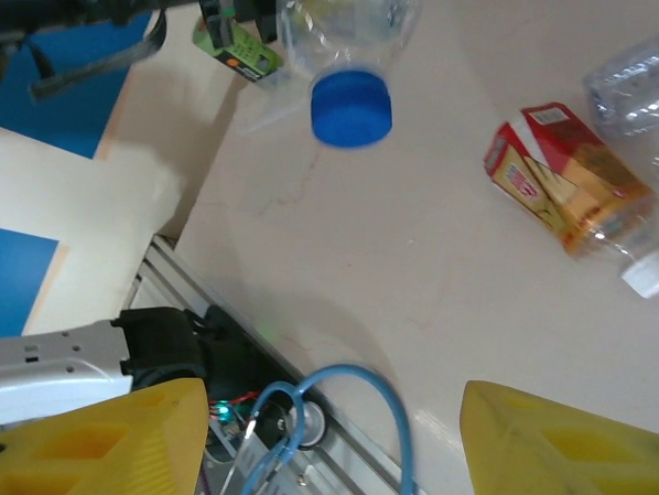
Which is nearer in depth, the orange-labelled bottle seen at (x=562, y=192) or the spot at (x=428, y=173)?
orange-labelled bottle seen at (x=562, y=192)
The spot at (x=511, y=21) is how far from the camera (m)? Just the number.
0.368
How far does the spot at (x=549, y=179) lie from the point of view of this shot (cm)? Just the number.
26.2
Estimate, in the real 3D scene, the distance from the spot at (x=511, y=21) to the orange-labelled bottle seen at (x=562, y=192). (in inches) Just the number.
7.8
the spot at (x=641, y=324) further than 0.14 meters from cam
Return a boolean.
true
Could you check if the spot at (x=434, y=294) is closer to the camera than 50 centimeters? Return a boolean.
true
